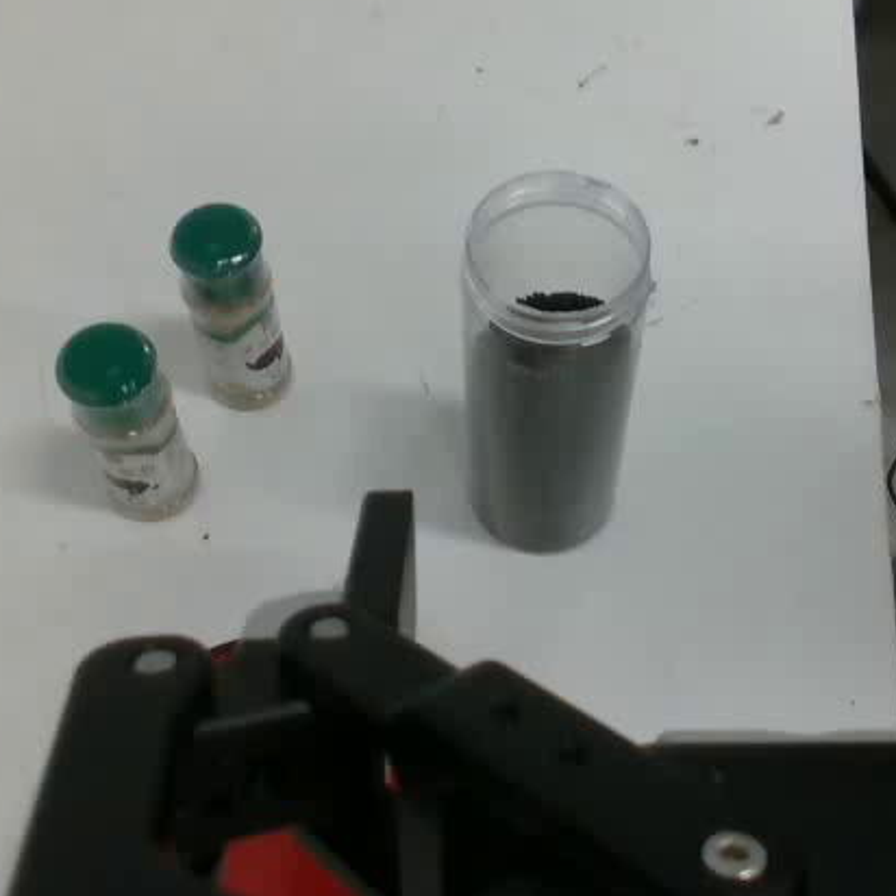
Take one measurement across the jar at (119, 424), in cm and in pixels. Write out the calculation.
True size ≈ 3.3 cm
Edges: (90, 438), (171, 402)
Apparent size = √((171 − 90)² + (438 − 402)²) = 89 px
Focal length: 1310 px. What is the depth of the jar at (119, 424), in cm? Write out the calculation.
Depth = focal length × true size ÷ apparent size = 1310 × 3.3 ÷ 89 = 48.6 cm
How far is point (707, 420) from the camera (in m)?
0.60
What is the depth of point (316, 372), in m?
0.61
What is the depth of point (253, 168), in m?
0.68
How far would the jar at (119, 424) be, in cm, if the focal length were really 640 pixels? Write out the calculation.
Depth = focal length × true size ÷ apparent size = 640 × 3.3 ÷ 89 = 23.7 cm
